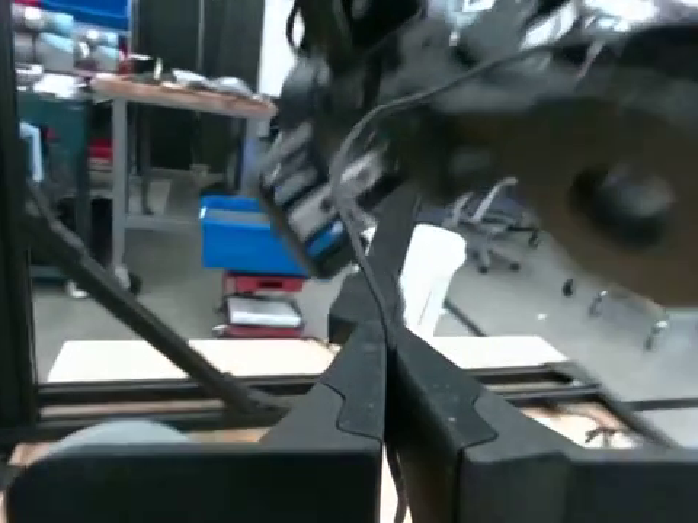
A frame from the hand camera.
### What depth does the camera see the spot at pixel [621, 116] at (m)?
0.12

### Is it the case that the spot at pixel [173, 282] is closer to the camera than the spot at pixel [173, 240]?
Yes

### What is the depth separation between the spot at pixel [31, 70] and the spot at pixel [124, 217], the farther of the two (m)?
0.31

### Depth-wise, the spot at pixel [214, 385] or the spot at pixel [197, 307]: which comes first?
spot at pixel [214, 385]

